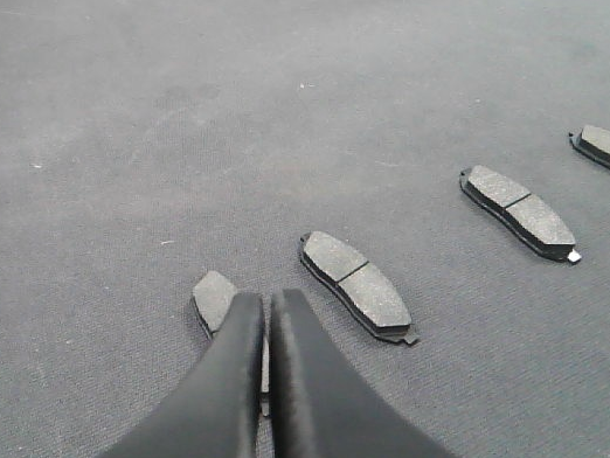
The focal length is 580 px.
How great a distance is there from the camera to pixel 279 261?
1.463ft

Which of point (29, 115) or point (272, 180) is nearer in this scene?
point (272, 180)

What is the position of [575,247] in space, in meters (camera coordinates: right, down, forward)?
(0.207, 0.013, 0.462)

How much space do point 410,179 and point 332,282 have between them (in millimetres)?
143

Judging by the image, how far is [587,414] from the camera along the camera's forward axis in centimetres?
37.0

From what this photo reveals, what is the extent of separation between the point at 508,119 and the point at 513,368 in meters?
0.279

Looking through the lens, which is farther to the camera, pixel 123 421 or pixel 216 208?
pixel 216 208

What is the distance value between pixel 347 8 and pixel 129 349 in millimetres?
545

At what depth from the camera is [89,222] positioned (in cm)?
47.1

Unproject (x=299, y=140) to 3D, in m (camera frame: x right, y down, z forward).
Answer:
(-0.004, -0.085, 0.550)

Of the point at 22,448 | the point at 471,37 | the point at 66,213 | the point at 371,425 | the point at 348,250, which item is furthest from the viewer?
the point at 471,37

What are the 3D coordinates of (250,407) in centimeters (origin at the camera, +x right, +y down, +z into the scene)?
(-0.8, 2.6, 8.5)

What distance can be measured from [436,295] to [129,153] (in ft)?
1.004

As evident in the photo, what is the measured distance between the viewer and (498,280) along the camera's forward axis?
43.8 centimetres

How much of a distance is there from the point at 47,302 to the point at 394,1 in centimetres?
58.6

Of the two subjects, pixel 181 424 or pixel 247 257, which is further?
pixel 247 257

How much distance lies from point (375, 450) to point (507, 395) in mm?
337

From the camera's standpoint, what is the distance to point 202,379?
0.090m

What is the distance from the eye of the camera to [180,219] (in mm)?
476

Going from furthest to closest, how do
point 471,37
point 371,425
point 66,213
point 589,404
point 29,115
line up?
1. point 471,37
2. point 29,115
3. point 66,213
4. point 589,404
5. point 371,425

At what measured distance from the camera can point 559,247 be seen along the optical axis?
44.9 cm

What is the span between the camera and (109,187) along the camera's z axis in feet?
1.646

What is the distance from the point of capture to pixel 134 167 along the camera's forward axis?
522 mm
